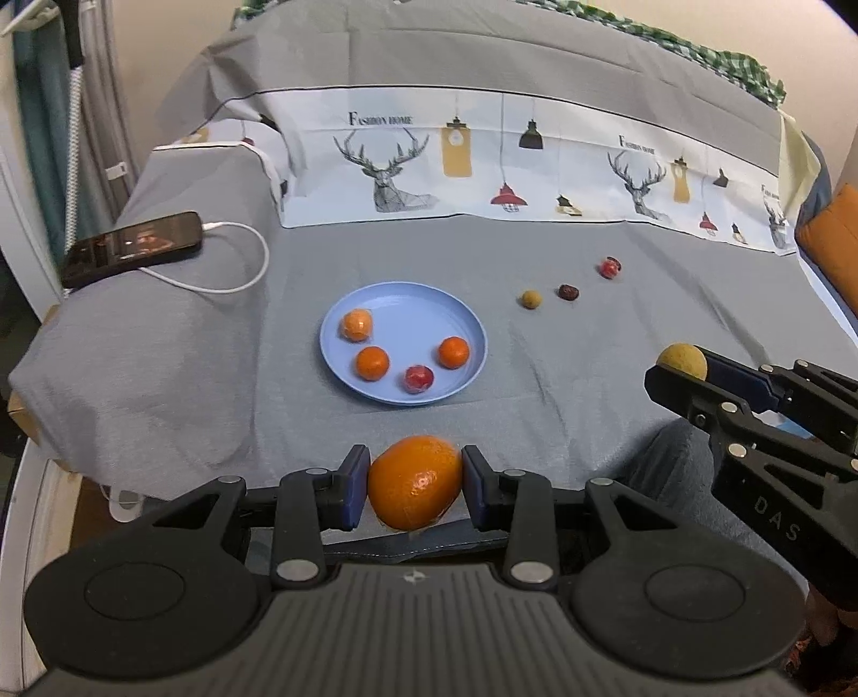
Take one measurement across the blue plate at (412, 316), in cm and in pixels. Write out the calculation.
Real span ~ 20.2 cm
Edges: (320, 343), (487, 343)
Apparent span = 487 - 320 = 167 px
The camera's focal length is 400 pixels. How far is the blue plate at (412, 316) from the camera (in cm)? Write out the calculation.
Distance = focal length * real span / apparent span = 400 * 20.2 / 167 = 48.4 cm
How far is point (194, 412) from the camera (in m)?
0.295
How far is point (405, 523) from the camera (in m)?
0.117
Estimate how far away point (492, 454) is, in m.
0.406
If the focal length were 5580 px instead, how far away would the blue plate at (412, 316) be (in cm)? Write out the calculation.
Distance = focal length * real span / apparent span = 5580 * 20.2 / 167 = 674.9 cm
